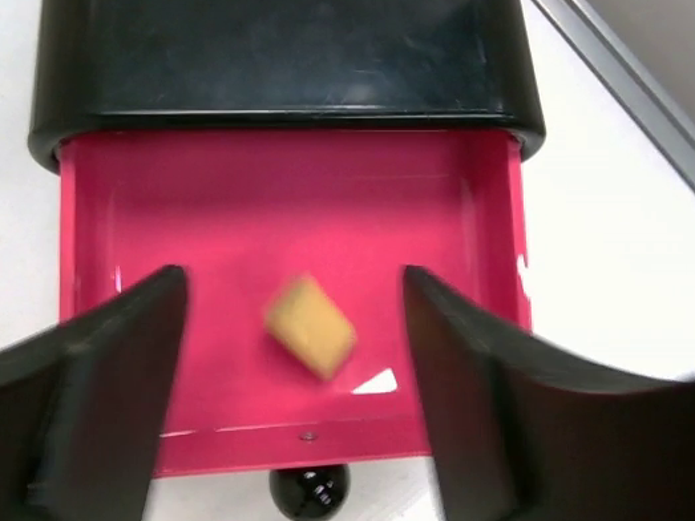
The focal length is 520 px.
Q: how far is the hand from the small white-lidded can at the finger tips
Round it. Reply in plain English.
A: I can't tell, because I don't see any small white-lidded can.
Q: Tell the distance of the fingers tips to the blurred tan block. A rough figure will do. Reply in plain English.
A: 63 millimeters, roughly.
